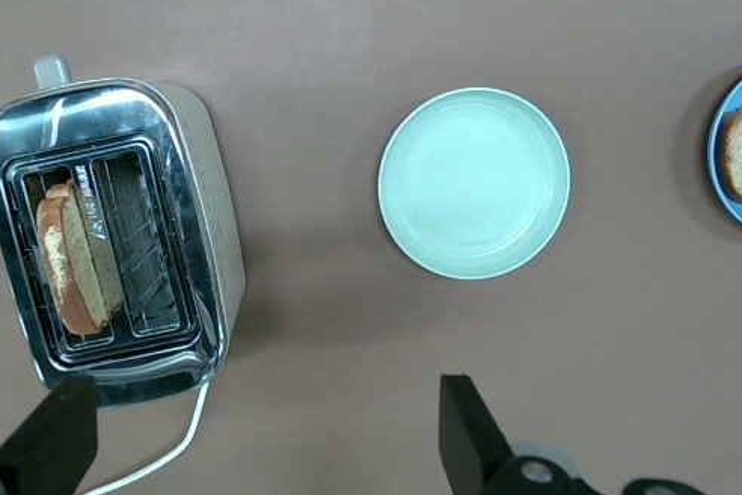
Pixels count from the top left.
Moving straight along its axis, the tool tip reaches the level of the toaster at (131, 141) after 267 millimetres.
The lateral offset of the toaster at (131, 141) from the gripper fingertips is 117 millimetres to the left.
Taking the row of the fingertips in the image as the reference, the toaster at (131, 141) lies above it.
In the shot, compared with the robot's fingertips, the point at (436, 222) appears higher.
